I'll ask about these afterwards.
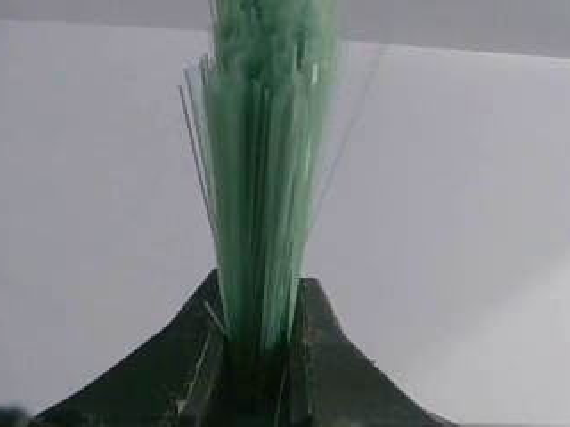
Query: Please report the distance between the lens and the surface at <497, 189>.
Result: 35.9 in
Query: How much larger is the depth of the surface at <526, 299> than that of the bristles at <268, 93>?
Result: 30.6 in
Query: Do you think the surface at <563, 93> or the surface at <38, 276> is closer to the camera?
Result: The surface at <38, 276>
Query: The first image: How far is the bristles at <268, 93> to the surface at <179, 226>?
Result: 29.1 in
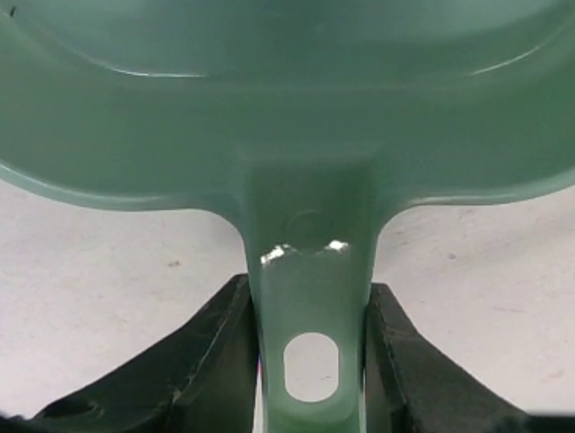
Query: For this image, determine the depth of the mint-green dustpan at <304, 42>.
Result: 4.9 in
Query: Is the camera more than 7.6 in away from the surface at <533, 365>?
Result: Yes
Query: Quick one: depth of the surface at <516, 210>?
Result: 6.9 in
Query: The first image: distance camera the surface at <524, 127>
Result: 37.1 in
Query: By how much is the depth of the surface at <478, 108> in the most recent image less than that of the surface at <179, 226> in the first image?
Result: 27.9 in
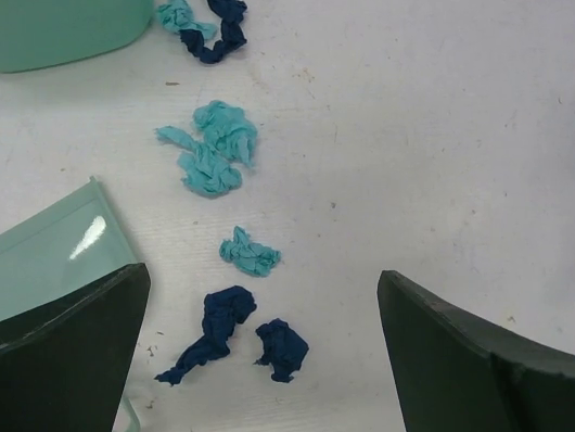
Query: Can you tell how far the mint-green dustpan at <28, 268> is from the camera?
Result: 13.7 in
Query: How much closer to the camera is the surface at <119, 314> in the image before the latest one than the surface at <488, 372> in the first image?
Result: 25.6 in
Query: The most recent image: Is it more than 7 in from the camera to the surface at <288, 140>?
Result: Yes
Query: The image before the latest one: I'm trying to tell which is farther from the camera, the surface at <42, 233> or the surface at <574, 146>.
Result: The surface at <42, 233>
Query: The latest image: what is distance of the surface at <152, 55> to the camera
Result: 15.6 in
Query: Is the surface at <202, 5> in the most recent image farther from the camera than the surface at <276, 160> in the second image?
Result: Yes
